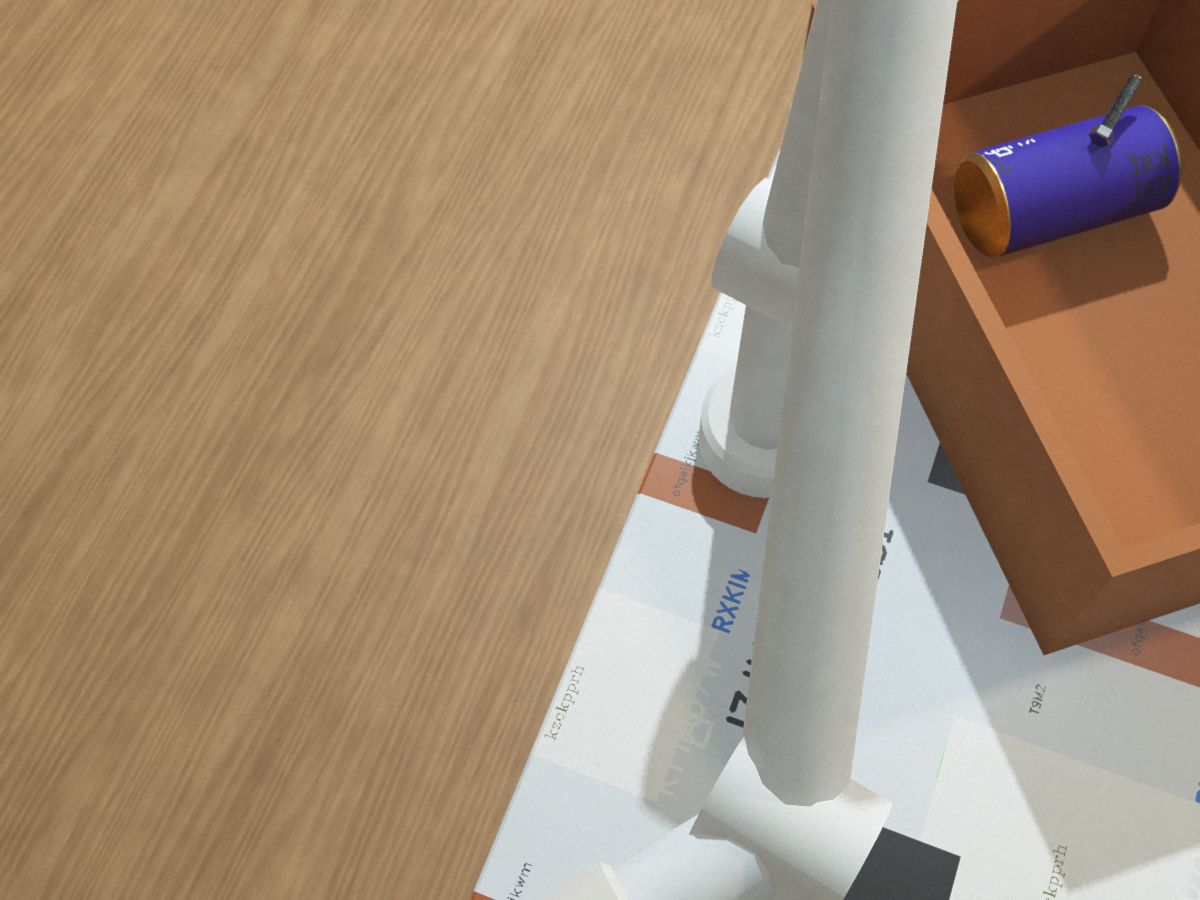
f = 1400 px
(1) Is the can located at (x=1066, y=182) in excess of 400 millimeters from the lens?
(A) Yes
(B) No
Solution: A
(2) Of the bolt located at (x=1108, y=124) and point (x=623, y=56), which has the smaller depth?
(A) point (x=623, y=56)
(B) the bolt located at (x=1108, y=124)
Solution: B
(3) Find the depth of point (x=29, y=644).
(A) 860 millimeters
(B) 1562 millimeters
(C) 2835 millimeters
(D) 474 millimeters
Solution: B
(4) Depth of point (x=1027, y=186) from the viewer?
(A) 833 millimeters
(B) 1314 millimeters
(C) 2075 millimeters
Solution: A
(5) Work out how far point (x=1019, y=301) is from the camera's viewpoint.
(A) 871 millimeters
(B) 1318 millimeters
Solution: A
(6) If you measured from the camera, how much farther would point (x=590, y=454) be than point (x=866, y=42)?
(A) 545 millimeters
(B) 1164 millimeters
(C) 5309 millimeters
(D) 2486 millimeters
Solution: B
